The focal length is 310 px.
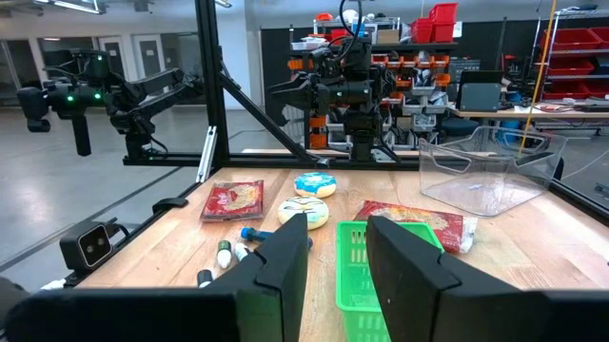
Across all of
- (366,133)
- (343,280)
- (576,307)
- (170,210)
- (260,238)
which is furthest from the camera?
(366,133)

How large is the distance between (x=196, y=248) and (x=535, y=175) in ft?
1.897

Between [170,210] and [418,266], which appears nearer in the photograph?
[418,266]

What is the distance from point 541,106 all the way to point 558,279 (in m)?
2.696

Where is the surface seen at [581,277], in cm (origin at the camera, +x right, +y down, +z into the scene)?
(31.8, 12.2, 34.7)

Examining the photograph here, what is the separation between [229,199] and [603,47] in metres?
5.340

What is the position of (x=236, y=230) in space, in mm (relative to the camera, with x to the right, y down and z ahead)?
(-108, 90, 470)

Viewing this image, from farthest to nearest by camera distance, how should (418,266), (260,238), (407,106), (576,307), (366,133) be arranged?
(407,106)
(366,133)
(260,238)
(418,266)
(576,307)

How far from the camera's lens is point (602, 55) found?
3893 mm

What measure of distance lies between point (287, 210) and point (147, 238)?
0.698 feet

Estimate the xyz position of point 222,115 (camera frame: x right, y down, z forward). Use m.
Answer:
(-0.206, -0.140, 0.748)

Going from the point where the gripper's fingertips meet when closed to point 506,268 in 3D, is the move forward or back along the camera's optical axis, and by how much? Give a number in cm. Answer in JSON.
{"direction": "forward", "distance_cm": 25.8}

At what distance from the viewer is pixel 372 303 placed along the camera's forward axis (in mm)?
317

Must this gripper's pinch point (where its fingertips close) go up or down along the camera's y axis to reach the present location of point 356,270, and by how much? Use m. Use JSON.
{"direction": "down", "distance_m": 0.094}

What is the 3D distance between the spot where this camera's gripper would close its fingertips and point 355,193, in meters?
0.500

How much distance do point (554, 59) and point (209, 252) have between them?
17.186ft

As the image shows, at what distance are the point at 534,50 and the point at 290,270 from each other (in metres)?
5.360

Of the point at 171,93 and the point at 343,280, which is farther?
the point at 171,93

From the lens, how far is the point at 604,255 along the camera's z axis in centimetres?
38.5

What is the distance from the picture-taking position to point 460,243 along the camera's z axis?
0.406 metres

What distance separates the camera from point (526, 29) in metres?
4.069

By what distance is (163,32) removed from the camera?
4281mm

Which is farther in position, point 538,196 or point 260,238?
point 538,196

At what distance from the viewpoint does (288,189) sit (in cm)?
63.1

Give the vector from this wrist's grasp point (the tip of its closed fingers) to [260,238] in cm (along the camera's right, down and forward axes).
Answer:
(-7.5, 7.6, 32.1)

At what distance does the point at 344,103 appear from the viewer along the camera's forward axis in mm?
624

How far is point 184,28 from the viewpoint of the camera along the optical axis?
168.91 inches
